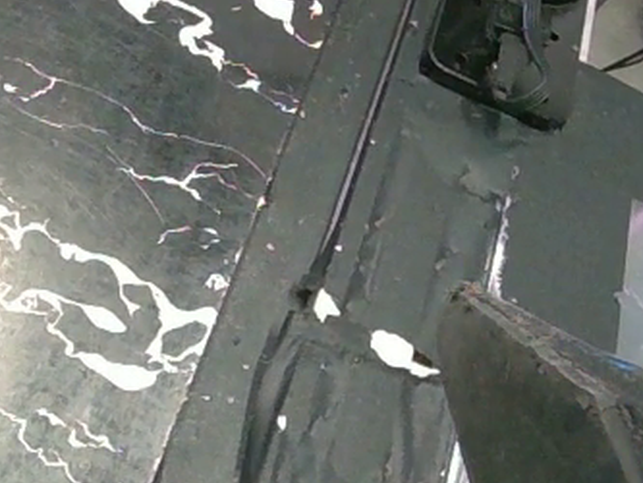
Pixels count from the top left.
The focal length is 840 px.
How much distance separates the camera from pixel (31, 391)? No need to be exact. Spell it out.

twenty-six centimetres

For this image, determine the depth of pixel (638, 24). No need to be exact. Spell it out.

forty-four centimetres

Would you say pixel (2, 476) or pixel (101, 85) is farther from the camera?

pixel (101, 85)

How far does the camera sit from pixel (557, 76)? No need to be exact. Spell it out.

thirty-nine centimetres

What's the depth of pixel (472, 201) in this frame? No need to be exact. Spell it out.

thirty-six centimetres

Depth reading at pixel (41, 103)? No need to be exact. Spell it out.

thirty centimetres

